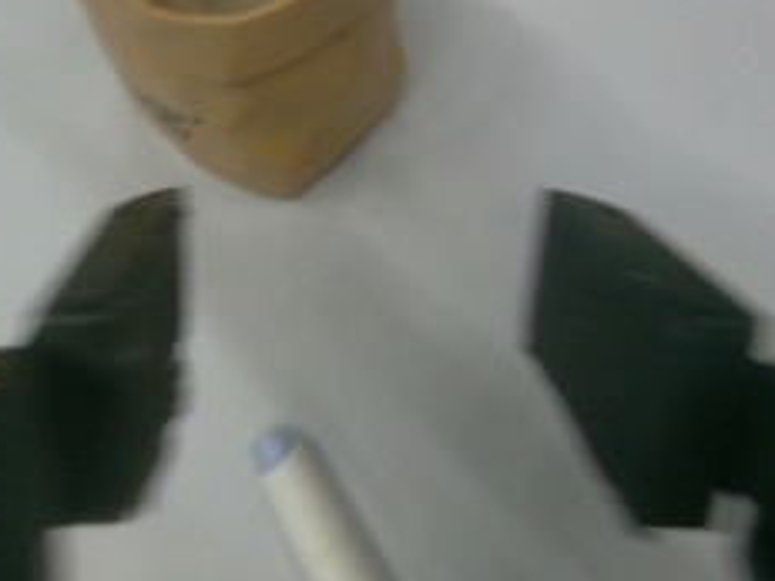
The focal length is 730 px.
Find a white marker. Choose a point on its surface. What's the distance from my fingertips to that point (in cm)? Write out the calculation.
Where the fingertips would meet: pixel (345, 250), depth: about 11.2 cm
White marker: pixel (330, 542), depth: about 15.3 cm
Ahead = object depth - fingertip depth = 15.3 - 11.2 = 4.1 cm
Right of the fingertips: about 0.0 cm
Down from the fingertips: about 6.4 cm
Distance = sqrt(ahead^2 + right^2 + down^2) = sqrt(4.1^2 + 0.0^2 + 6.4^2) = 7.6 cm
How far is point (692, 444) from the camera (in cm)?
7.0
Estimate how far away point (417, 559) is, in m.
0.159
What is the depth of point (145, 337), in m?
0.077
